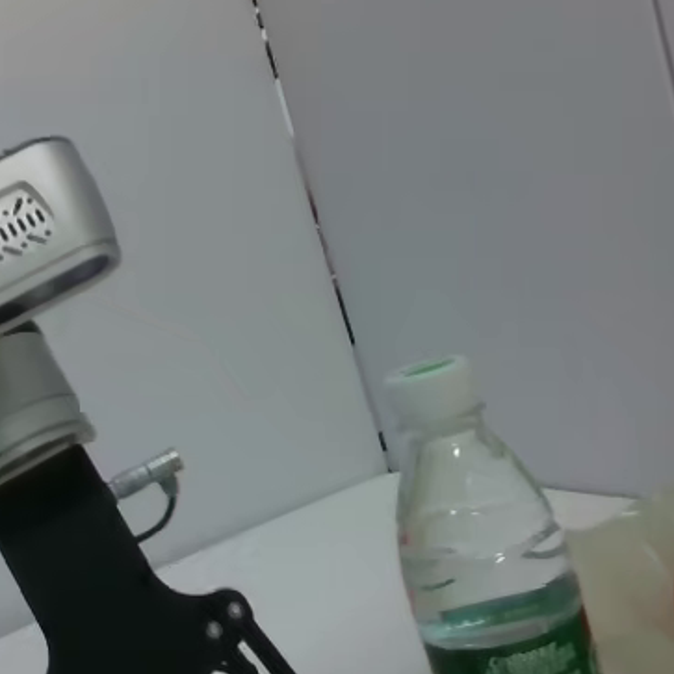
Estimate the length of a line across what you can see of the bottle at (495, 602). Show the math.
Physical size ≈ 5.9 cm
Edges: (417, 625), (578, 579)
Size in the image = √((578 - 417)² + (625 - 579)²) = 167 px
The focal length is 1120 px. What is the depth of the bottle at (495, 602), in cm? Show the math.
Depth = focal length × physical size / size in the image = 1120 × 5.9 / 167 = 39.6 cm
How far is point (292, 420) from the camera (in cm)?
98.0
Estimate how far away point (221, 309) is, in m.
0.953
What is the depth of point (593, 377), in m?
0.748
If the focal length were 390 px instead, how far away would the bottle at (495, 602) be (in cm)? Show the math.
Depth = focal length × physical size / size in the image = 390 × 5.9 / 167 = 13.8 cm
